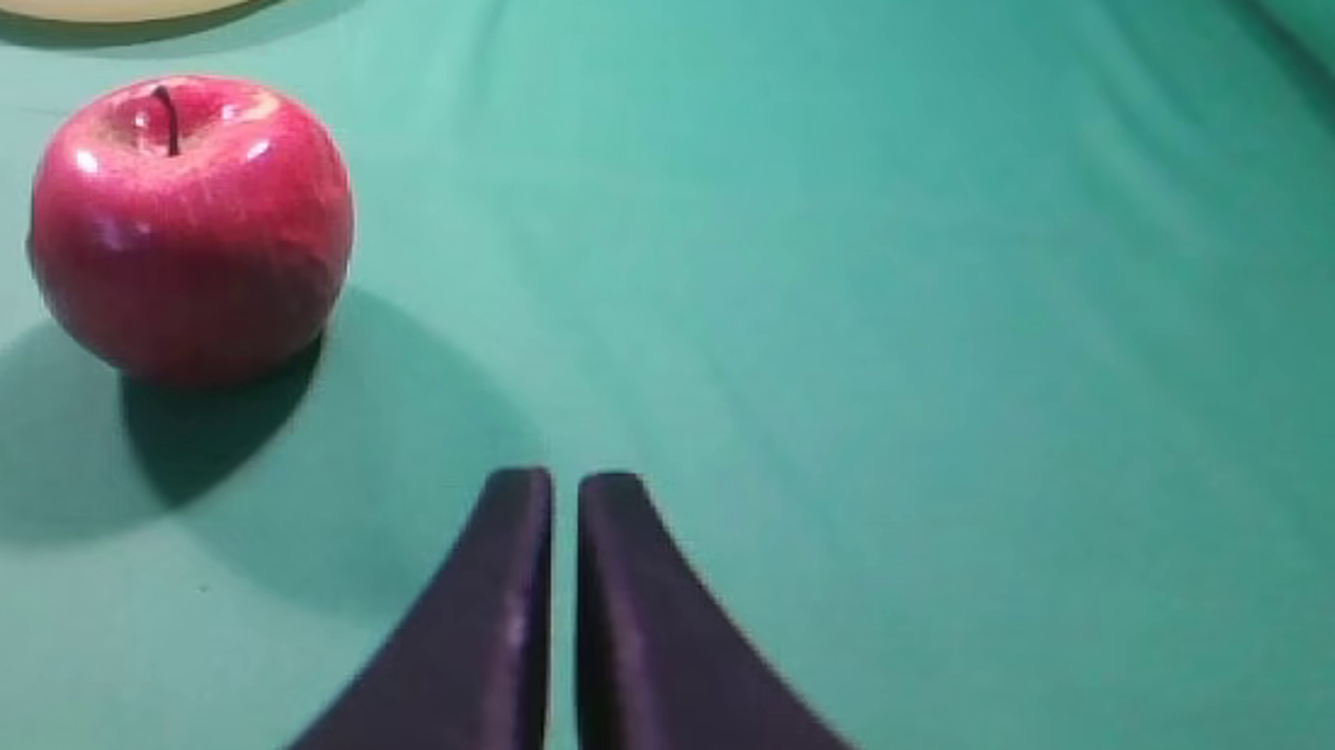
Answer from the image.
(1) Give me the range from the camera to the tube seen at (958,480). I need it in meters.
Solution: Tube not visible
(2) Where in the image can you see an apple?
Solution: (190,229)
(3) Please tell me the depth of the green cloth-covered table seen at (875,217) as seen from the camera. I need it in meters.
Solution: About 0.385m
